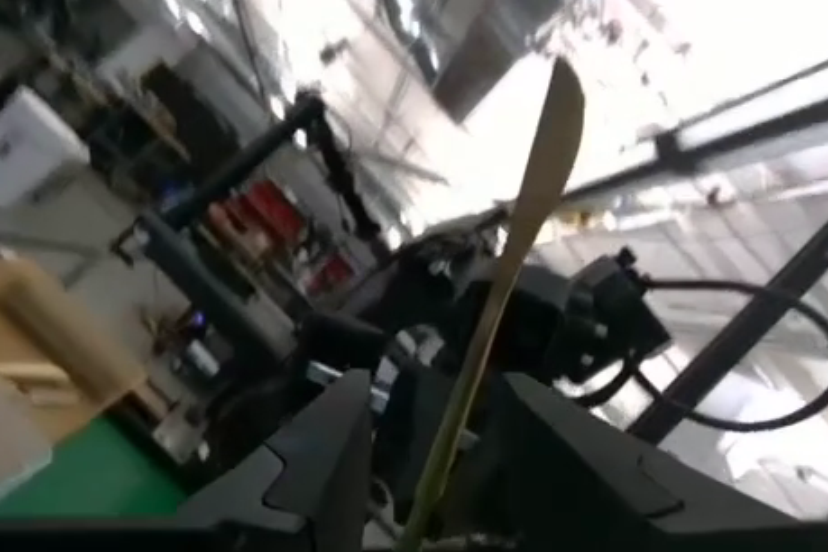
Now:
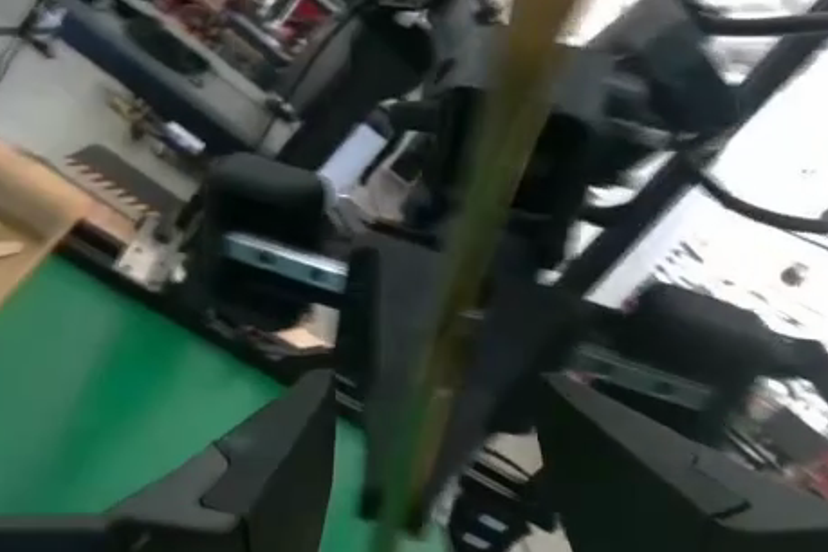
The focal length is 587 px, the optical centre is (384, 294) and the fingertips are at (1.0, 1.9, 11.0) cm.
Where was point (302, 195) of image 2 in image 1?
[373, 336]
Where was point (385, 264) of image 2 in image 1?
[421, 384]
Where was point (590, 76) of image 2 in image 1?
[560, 286]
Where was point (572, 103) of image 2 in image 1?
[549, 297]
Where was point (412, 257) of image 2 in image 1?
[441, 383]
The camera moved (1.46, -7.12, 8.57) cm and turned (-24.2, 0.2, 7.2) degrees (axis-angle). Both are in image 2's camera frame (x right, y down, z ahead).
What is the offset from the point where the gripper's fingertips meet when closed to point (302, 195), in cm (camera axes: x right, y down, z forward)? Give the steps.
In image 1: (373, 336)
Lens distortion: small
Corrected for the turn = (373, 336) rotated by (24.2, -0.2, -7.2) degrees = (359, 81)
Parallax in y = 81 - 195 = -114 px
Pixels from centre = 81 - 294 = -213 px
Depth = (focal length · move down - pixels from centre · move ahead) / parallax = (587 · (-7.12) - (-213) · 8.57) / (-114) = (-4179.44 - (-1825.41)) / (-114) = -2354.03 / (-114) = 20.6 cm
Right of the camera = (x - centre x) · depth / focal length = (302 - 384) · 20.6 / 587 = -2.9 cm
Down from the camera = (y - centre y) · depth / focal length = (195 - 294) · 20.6 / 587 = -3.5 cm
Offset = (right, down, depth) - fingertips = (-2.9, -3.5, 20.6) - (1.0, 1.9, 11.0) = (-3.9, -5.4, 9.6) cm
Between the fingers? no
